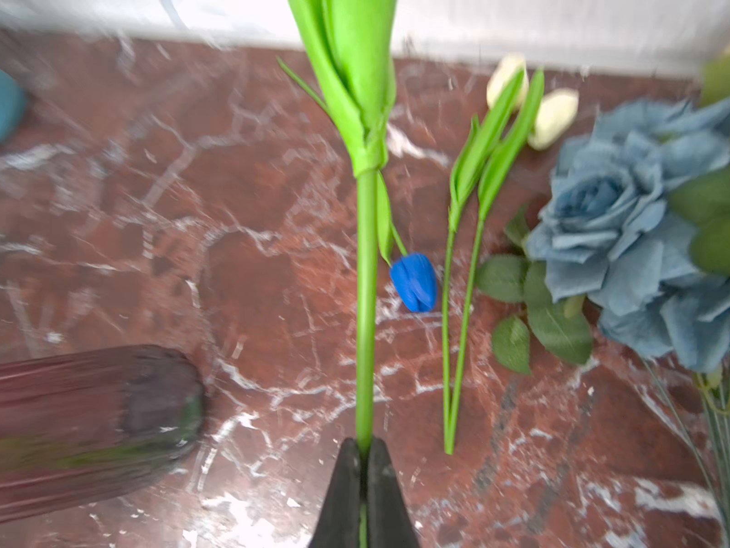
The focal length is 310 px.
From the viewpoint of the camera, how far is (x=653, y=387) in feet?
0.76

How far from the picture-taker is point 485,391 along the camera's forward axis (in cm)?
24.6

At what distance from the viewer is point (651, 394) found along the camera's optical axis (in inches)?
9.13

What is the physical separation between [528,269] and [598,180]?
0.07m

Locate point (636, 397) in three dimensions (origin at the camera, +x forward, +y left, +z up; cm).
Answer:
(23.3, -20.3, -8.6)

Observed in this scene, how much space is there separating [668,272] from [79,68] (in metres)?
0.63

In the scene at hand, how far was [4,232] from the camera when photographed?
0.35 meters

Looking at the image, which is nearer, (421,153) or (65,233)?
(421,153)

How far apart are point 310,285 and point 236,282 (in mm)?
75

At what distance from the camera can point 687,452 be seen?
0.724 ft

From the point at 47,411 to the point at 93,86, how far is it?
400 millimetres

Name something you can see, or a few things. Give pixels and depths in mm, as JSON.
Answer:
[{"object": "blue tulip", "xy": [414, 281], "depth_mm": 243}]

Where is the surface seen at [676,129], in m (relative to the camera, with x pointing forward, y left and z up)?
(0.181, -0.180, 0.078)

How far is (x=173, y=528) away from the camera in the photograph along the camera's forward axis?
0.25 m

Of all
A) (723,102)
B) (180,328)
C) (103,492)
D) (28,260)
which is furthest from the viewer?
(28,260)

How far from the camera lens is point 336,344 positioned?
27.0 centimetres

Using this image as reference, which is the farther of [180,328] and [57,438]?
[180,328]

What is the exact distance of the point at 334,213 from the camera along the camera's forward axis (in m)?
0.30
